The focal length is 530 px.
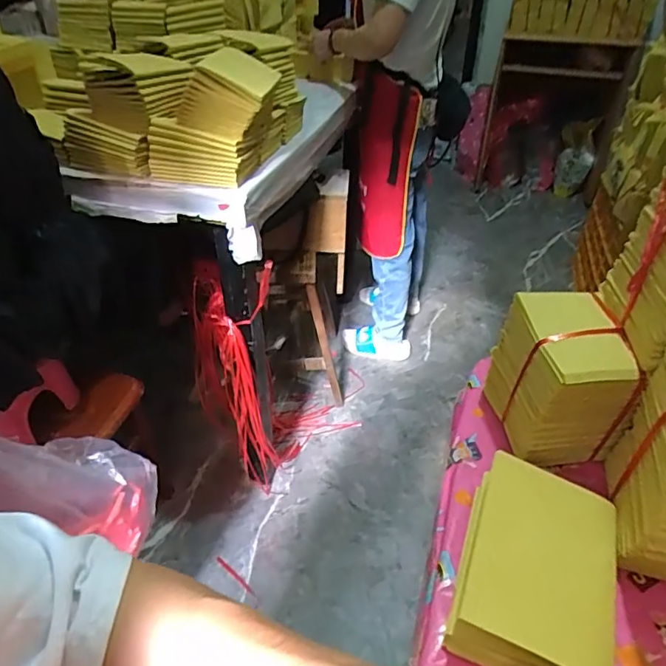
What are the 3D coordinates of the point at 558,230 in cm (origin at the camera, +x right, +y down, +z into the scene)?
(97.9, -44.4, 230.1)

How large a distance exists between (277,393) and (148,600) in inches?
54.38

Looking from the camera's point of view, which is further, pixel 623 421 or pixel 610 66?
pixel 610 66

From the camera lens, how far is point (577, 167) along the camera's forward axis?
2.458m

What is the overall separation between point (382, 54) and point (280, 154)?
1.540 ft

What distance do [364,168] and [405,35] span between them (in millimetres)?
367

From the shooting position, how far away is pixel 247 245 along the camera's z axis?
923 millimetres

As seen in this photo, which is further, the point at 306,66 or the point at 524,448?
the point at 306,66

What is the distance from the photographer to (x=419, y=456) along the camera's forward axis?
1439mm

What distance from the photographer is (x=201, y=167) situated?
3.023ft

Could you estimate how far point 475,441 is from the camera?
22.76 inches

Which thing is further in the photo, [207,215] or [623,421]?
[207,215]

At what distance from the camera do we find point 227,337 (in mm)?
1074

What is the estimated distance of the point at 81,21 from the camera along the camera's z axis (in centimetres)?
146.9

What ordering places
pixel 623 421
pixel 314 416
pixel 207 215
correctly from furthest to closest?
pixel 314 416 > pixel 207 215 > pixel 623 421

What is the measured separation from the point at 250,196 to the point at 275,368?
0.867 meters

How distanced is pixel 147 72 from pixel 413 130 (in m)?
0.698

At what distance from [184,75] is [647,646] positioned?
3.097ft

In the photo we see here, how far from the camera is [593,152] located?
94.39 inches

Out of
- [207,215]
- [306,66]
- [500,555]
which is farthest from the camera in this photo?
[306,66]

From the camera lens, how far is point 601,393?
47.2 cm

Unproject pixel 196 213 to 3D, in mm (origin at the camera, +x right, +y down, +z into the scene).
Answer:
(-234, -205, 911)

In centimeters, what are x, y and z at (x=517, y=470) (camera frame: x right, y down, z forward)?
(16.2, 12.1, 46.7)
